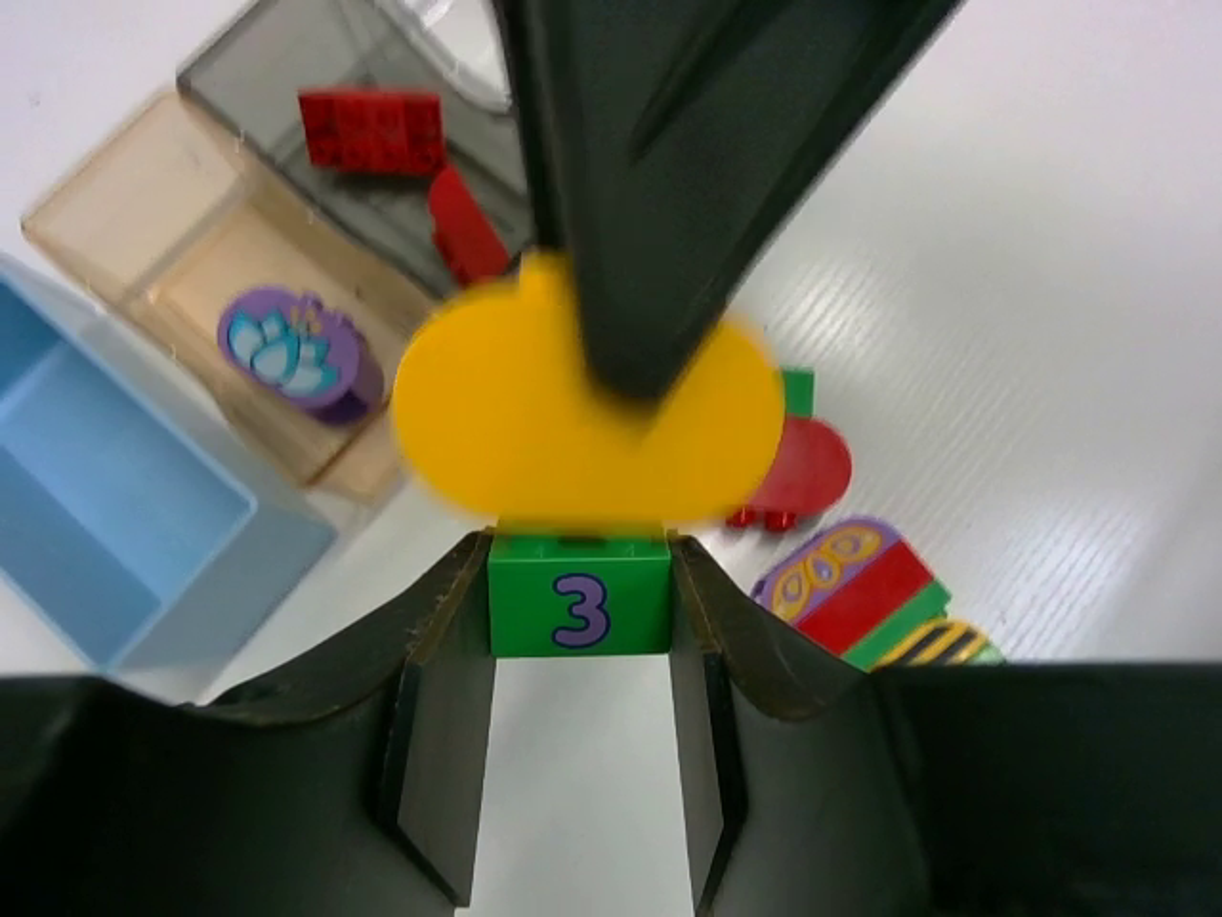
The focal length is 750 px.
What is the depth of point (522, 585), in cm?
12.7
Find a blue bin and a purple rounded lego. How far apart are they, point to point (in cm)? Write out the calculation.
Blue bin: pixel (149, 535), depth ≈ 31.6 cm
Purple rounded lego: pixel (298, 348), depth ≈ 29.8 cm
Offset across the image ≈ 10.5 cm
Depth offset = 31.6 - 29.8 = 1.8 cm
Distance = √(offset across the image² + depth offset²) = √(10.5² + 1.8²) = 10.7 cm
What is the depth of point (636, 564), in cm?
12.5
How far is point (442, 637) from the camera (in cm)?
9.5
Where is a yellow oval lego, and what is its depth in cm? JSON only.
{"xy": [503, 419], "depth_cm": 11.7}
